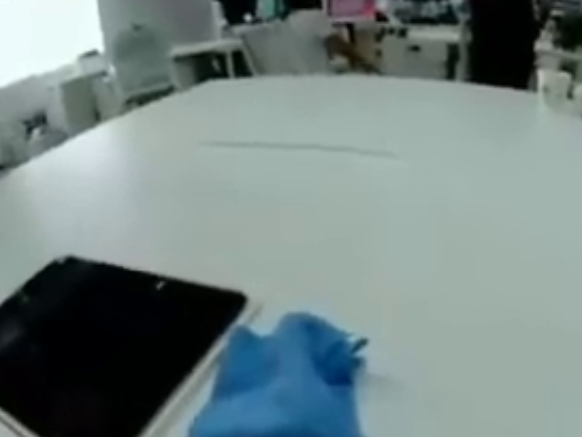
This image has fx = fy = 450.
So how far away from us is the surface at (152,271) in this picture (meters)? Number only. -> 0.361
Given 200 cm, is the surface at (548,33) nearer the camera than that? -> no
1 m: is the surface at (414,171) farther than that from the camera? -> no
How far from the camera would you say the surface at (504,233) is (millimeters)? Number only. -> 358
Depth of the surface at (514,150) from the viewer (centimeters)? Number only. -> 56.1
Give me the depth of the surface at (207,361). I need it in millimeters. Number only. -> 251
